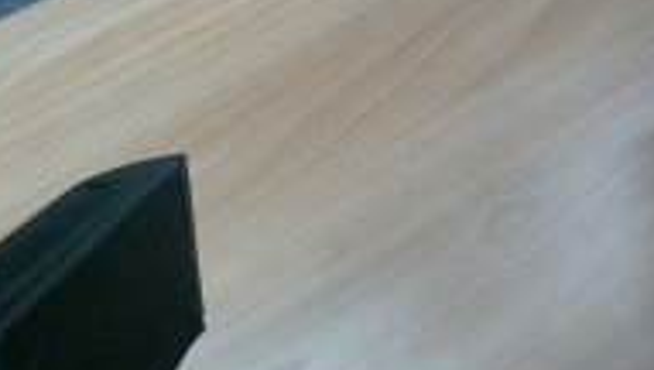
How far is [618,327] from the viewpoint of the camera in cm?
20.0

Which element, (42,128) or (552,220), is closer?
(552,220)

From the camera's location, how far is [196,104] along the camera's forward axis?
0.277m

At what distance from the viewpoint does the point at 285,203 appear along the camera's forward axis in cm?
24.7

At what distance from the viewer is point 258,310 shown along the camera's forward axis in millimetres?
230

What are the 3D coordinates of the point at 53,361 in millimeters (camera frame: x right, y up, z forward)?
(-24, -16, 73)

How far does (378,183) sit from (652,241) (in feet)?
0.289

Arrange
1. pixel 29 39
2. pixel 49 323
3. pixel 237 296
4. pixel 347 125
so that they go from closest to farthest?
pixel 49 323, pixel 237 296, pixel 347 125, pixel 29 39

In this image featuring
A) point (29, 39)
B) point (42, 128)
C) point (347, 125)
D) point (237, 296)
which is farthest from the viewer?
point (29, 39)

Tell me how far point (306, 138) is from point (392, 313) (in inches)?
2.81

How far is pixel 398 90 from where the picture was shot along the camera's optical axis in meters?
0.260

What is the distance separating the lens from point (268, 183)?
25.3cm

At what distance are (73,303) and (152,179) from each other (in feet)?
0.066

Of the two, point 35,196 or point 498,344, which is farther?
point 35,196

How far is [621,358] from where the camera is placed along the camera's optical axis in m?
0.195

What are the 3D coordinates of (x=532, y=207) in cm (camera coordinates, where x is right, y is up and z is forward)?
(6.4, -0.7, 22.5)

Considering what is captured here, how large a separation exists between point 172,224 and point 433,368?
13.1 cm

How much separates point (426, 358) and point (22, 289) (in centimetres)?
15.4

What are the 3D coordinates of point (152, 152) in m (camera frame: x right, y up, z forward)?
(-0.058, 0.011, 0.271)

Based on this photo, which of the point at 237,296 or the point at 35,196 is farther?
the point at 35,196

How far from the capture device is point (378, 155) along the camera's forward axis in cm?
24.8

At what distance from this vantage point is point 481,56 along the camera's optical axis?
26.0 centimetres
